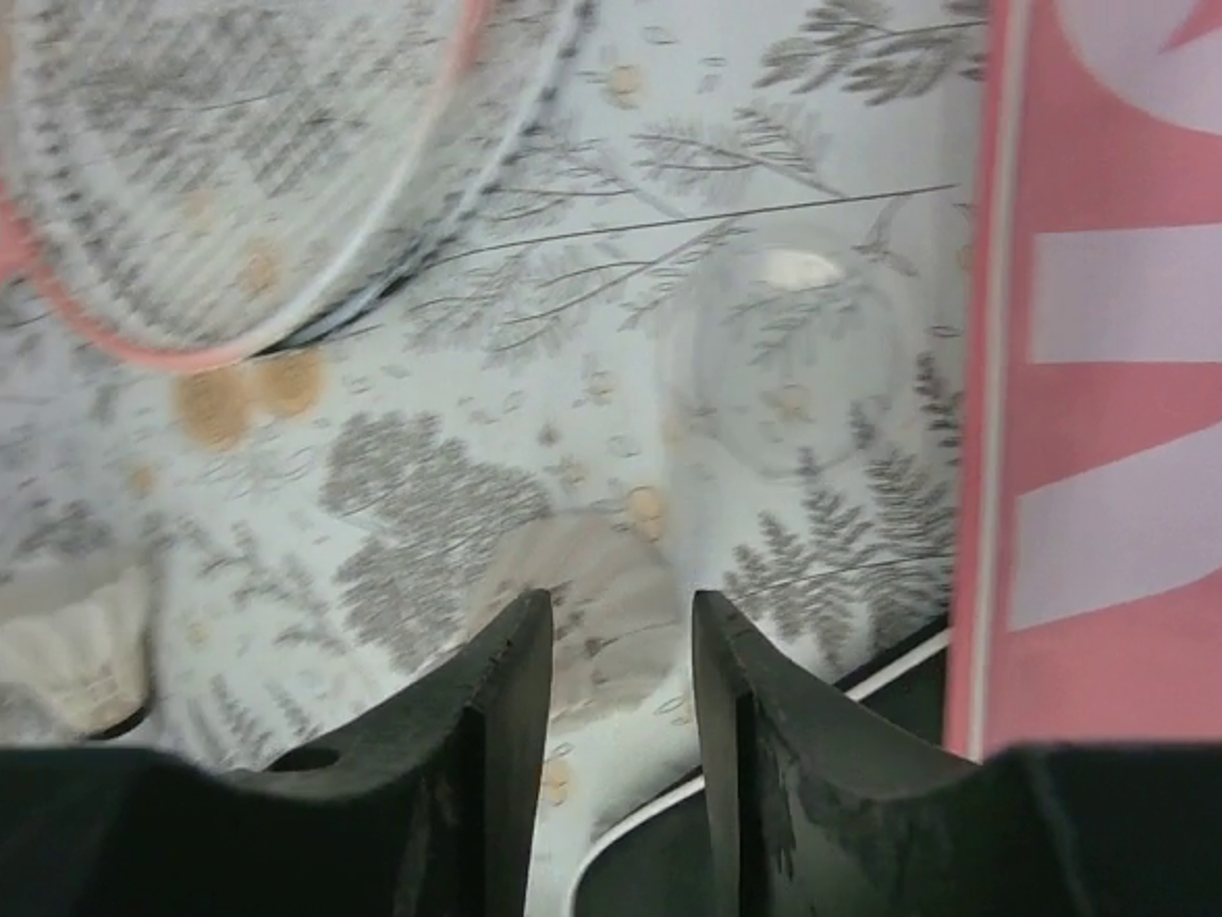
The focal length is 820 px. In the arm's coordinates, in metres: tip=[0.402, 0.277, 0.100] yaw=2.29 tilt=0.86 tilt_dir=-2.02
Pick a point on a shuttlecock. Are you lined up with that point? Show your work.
Shuttlecock: pixel (57, 633)
Spot straight below the gripper: (749, 549)
Offset right in the picture ≈ -0.242 m
Offset up in the picture ≈ -0.037 m
Picture right, in the arm's axes = (cos(yaw), sin(yaw)) = (cos(2.29), sin(2.29)) = (-0.659, 0.752)
Picture up, in the arm's axes = (-sin(yaw), cos(yaw)) = (-0.752, -0.659)
Move = offset right * picture right + offset up * picture up = -0.242 * (-0.659, 0.752) + (-0.037) * (-0.752, -0.659) = (0.187, -0.158) m
New position = tip + move = (0.402, 0.277) + (0.187, -0.158) = (0.589, 0.119) m
Distance to move = sqrt(0.187^2 + (-0.158)^2) = 0.245 m
Lined up (within 0.02 m)? 0.245 >= 0.02, so no
